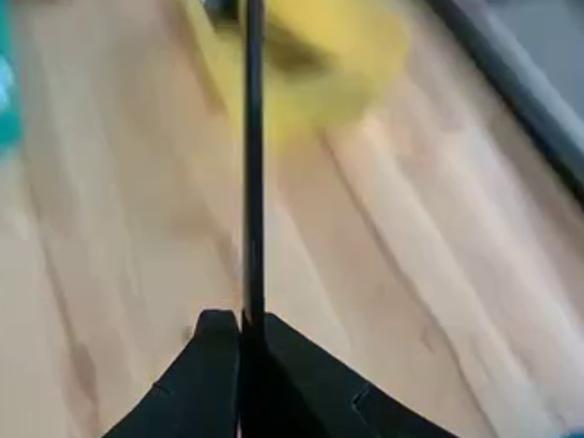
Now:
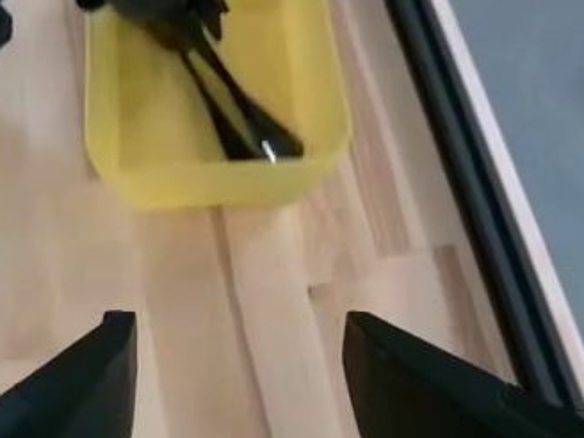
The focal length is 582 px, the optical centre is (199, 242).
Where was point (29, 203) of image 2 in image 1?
[171, 136]
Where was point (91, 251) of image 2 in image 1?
[226, 160]
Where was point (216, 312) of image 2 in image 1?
[332, 187]
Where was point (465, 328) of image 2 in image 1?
[523, 171]
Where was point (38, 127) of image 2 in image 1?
[165, 86]
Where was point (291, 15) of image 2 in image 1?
out of view
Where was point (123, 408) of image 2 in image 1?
on the gripper
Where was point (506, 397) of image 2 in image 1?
on the gripper
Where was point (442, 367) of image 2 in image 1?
on the gripper
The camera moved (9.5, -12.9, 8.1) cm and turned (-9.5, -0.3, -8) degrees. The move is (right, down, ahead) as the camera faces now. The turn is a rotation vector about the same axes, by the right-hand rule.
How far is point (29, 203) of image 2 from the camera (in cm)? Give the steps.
Same point in image 1: (171, 136)
Lens distortion: small
Corrected for the turn = (171, 136) rotated by (9.5, 0.3, 8) degrees = (195, 30)
Disparity in y = 30 - 203 = -173 px
Pixels from centre = 30 - 242 = -212 px
Depth = (focal length * move down - pixels from centre * move ahead) / disparity = (582 * (-12.9) - (-212) * 8.1) / (-173) = (-7507.8 - (-1717.2)) / (-173) = -5790.6 / (-173) = 33.5 cm
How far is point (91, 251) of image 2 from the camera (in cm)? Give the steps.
Same point in image 1: (226, 160)
Lens distortion: small
Corrected for the turn = (226, 160) rotated by (9.5, 0.3, 8) degrees = (249, 64)
Disparity in y = 64 - 251 = -187 px
Pixels from centre = 64 - 242 = -178 px
Depth = (focal length * move down - pixels from centre * move ahead) / disparity = (582 * (-12.9) - (-178) * 8.1) / (-187) = (-7507.8 - (-1441.8)) / (-187) = -6066 / (-187) = 32.4 cm
